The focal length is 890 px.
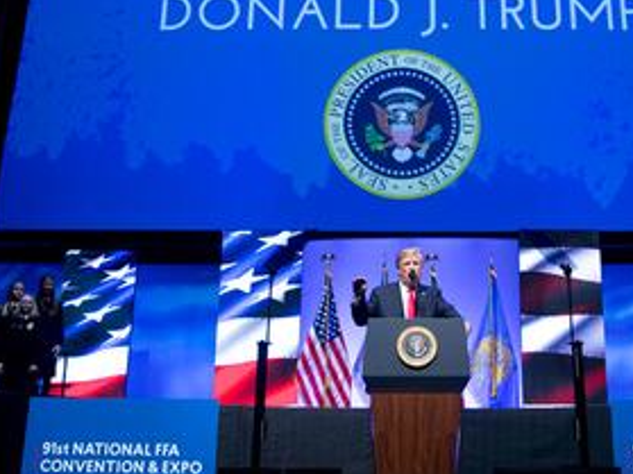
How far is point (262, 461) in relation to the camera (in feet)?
14.6

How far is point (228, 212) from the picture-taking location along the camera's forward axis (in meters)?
7.37

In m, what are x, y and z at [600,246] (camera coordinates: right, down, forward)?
(2.37, 0.08, 7.31)

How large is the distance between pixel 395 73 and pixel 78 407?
4439 mm

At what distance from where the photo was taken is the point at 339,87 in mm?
7486

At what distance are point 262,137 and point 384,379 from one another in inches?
143

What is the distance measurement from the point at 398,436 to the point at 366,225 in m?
3.12

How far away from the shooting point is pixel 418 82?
7.44 m

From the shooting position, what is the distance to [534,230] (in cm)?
712

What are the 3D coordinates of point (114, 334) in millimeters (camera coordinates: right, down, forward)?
(-1734, 837, 8077)

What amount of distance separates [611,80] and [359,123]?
2.16 meters

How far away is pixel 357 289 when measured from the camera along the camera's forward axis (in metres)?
7.56

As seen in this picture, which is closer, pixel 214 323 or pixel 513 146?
pixel 513 146

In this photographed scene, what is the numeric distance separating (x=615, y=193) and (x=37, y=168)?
4.72 metres

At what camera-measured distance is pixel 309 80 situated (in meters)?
7.52

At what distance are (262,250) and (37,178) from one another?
191cm

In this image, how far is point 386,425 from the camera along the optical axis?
4250 mm

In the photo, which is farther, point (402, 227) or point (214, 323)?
point (214, 323)

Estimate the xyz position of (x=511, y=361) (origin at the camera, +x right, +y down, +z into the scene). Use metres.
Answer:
(1.63, 1.04, 7.41)

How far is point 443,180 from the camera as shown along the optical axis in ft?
23.7
